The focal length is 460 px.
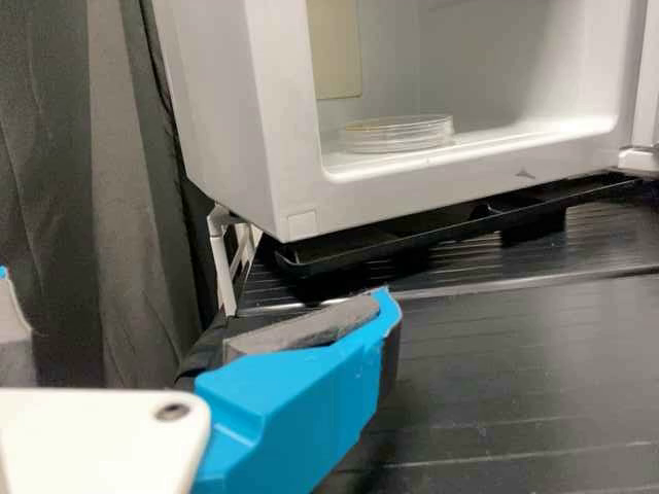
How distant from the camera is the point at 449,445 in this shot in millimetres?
160

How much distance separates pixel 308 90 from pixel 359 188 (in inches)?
2.67

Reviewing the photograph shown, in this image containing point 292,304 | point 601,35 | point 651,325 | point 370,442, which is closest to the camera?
point 370,442

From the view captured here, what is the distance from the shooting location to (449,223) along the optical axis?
33.1 cm

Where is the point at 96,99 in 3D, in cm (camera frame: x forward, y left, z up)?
(66.3, 32.7, 20.5)

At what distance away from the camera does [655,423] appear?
16.0 centimetres

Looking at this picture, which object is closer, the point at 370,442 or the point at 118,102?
the point at 370,442

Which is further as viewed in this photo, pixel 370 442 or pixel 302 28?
pixel 302 28

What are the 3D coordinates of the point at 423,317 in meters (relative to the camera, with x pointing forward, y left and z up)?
(0.248, -0.052, -0.040)

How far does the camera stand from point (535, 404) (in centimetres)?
17.5

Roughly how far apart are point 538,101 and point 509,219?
0.573 ft

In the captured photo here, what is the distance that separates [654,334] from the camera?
0.690 ft

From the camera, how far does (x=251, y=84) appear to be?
253mm

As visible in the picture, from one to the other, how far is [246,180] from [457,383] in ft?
0.59

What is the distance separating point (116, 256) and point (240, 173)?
49.9cm

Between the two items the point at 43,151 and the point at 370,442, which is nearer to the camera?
the point at 370,442

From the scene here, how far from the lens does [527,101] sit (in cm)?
45.2

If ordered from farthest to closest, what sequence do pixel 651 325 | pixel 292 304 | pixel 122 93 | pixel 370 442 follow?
pixel 122 93
pixel 292 304
pixel 651 325
pixel 370 442

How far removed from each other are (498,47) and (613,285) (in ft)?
1.01

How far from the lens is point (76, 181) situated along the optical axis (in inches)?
27.30

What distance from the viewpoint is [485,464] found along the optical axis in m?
0.15

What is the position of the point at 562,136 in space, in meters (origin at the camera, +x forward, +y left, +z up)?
(0.360, -0.183, 0.083)

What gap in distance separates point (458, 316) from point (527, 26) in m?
0.33
